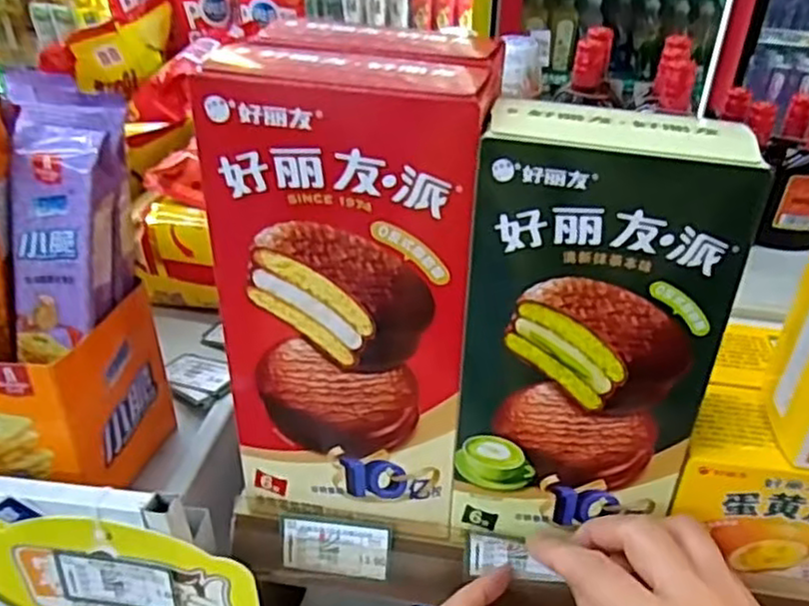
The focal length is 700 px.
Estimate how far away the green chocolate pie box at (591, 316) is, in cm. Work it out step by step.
Edges: (577, 104), (577, 525)
Actual size ≈ 20.0 cm
Apparent size = 525 − 104 = 421 px
Depth = focal length × actual size / apparent size = 700 × 20.0 / 421 = 33.3 cm
